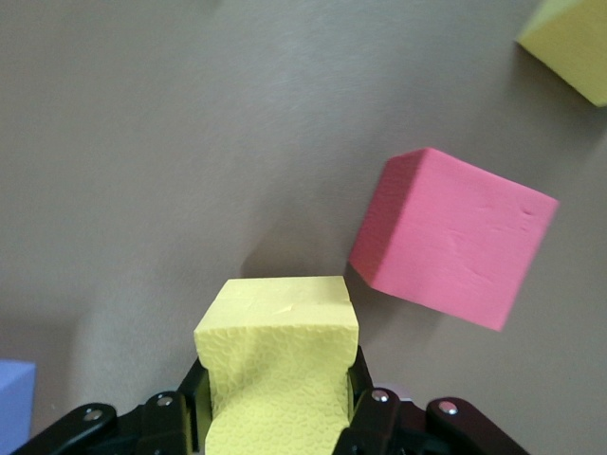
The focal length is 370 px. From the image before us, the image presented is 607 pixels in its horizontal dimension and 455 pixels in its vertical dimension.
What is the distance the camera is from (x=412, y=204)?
14.4 centimetres

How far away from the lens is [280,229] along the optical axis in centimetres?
20.0

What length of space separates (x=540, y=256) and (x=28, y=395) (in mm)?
298

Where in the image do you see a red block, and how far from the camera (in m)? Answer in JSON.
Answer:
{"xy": [450, 237], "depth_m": 0.146}

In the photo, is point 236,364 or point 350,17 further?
point 350,17

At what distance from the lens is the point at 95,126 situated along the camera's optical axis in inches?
7.41

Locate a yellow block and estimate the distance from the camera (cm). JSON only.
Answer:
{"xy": [278, 356], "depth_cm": 12.8}

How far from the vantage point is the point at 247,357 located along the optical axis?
0.128 m

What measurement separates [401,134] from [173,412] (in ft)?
0.545

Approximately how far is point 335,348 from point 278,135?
0.380ft

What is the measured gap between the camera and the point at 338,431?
0.434ft

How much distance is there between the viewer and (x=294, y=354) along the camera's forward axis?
128 millimetres

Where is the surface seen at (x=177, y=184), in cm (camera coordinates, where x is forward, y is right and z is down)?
(19.4, -6.8, -2.4)

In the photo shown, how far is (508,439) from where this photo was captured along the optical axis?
0.092 metres

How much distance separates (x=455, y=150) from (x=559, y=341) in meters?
0.133

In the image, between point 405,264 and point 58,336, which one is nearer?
point 405,264

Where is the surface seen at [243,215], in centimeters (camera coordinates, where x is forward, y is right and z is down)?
(19.8, -3.4, -0.7)

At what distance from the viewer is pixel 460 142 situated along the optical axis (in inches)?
7.89

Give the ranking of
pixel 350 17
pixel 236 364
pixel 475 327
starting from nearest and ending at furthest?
1. pixel 236 364
2. pixel 350 17
3. pixel 475 327
